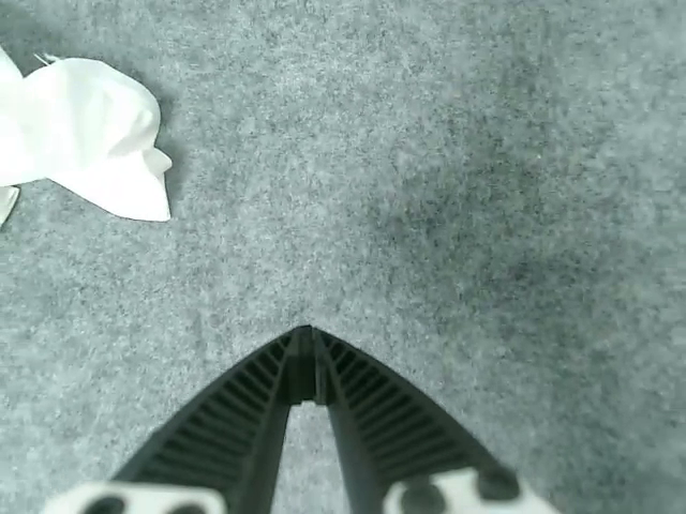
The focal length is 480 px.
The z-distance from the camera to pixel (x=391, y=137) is 20.0 cm.
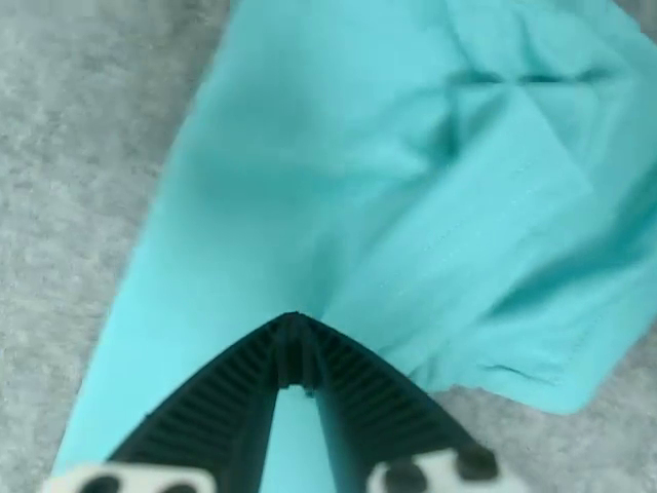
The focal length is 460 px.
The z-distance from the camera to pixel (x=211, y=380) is 10.1 cm.
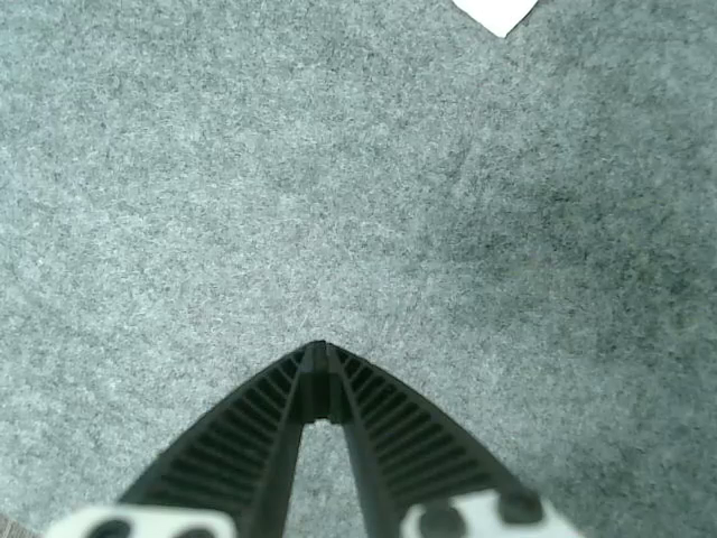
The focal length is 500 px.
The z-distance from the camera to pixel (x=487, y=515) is 7.4 cm.
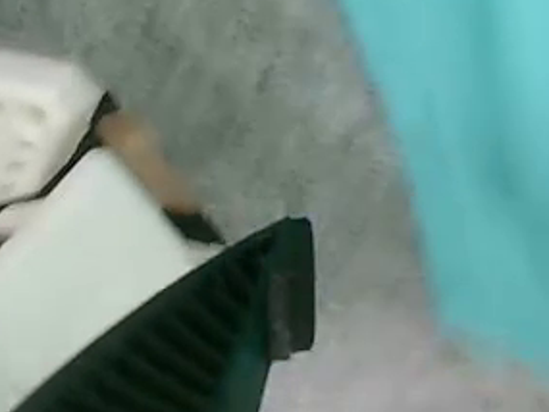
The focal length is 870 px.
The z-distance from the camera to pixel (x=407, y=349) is 20.9 cm.
